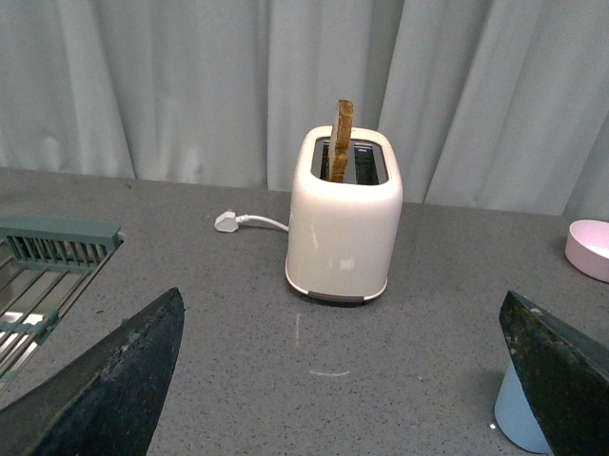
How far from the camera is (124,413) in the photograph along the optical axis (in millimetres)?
73

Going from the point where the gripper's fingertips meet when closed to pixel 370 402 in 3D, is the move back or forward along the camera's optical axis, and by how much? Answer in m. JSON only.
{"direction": "forward", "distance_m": 0.277}

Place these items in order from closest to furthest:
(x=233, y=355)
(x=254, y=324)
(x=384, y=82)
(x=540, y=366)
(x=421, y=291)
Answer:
(x=540, y=366)
(x=233, y=355)
(x=254, y=324)
(x=421, y=291)
(x=384, y=82)

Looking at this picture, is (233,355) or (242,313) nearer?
(233,355)

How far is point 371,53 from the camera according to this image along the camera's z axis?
610 mm

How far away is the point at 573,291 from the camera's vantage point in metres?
0.54

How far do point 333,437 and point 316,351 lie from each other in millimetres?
98

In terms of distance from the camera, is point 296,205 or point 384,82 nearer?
point 296,205

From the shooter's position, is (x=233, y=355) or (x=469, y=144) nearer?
(x=233, y=355)

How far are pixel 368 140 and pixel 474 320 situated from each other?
0.28m

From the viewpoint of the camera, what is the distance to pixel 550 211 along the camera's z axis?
713mm

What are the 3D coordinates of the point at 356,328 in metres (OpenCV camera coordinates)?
(0.063, 0.115, 0.459)

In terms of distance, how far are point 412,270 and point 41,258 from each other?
0.59 metres

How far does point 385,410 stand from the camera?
0.37m

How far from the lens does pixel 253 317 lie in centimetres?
46.5

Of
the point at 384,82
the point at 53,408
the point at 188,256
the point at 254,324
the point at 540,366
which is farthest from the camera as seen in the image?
the point at 384,82

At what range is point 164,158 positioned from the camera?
74.6 cm

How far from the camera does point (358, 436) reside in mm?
349

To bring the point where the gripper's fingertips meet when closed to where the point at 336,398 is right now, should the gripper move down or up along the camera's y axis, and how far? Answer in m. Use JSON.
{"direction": "down", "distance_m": 0.147}

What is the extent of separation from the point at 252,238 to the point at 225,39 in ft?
1.06

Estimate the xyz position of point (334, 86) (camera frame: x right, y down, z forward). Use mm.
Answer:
(51, -244, 630)

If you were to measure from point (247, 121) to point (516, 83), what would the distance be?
0.45 meters

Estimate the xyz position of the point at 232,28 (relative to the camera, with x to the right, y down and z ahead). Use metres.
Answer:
(-0.113, -0.325, 0.598)

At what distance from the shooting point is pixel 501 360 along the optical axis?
1.412 ft

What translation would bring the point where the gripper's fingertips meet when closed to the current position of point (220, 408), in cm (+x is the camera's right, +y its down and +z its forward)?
(-9.1, 15.1, 26.3)

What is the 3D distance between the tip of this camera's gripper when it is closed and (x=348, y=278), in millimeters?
362

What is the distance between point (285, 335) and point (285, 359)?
34mm
